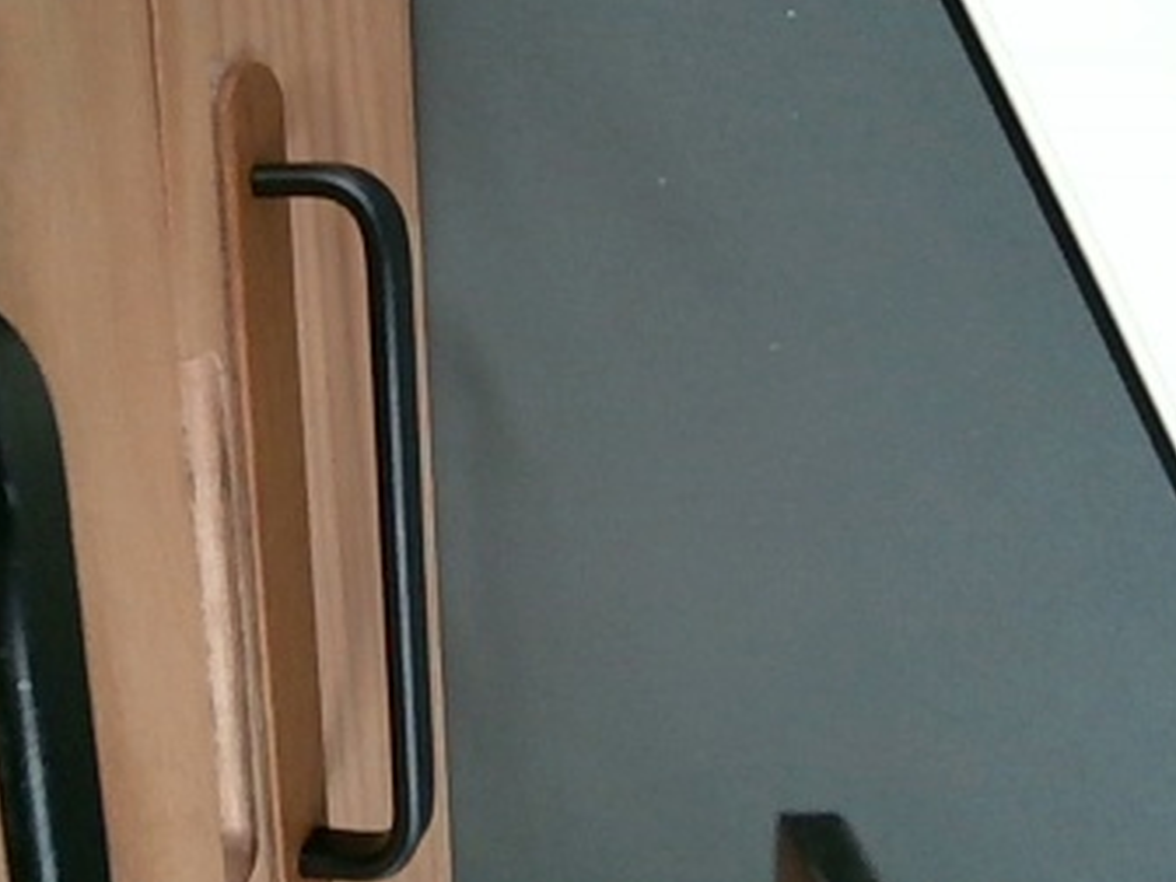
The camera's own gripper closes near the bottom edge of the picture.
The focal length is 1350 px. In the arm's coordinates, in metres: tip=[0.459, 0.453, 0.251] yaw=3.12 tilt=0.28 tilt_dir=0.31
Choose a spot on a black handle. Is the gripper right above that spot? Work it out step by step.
Black handle: pixel (344, 855)
Where the gripper would land: (658, 360)
Error right in the picture ≈ -0.057 m
Error up in the picture ≈ -0.096 m
Picture right, in the arm's axes = (cos(yaw), sin(yaw)) = (cos(3.12), sin(3.12)) = (-1.000, 0.022)
Picture up, in the arm's axes = (-sin(yaw), cos(yaw)) = (-0.022, -1.000)
Move = error right × picture right + error up × picture up = -0.057 × (-1.000, 0.022) + (-0.096) × (-0.022, -1.000) = (0.059, 0.095) m
Target = tip + move = (0.459, 0.453) + (0.059, 0.095) = (0.518, 0.548) m
Length of the move = √(0.059² + 0.095²) = 0.112 m
Lined up (within 0.02 m)? 0.112 ≥ 0.02, so no
